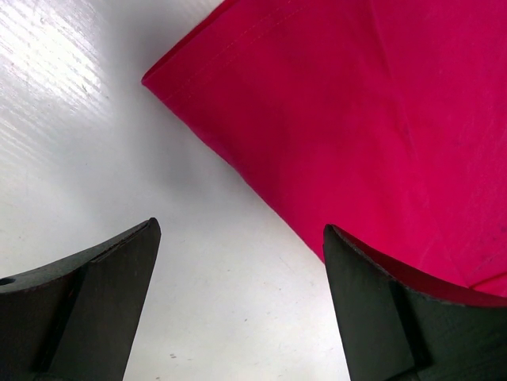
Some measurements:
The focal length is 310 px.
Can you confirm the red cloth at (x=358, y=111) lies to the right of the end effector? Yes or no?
Yes.

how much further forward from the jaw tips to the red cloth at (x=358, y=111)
3.8 inches.

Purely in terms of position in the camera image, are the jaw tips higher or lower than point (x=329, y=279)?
Higher.

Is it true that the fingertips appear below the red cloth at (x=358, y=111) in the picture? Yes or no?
Yes.

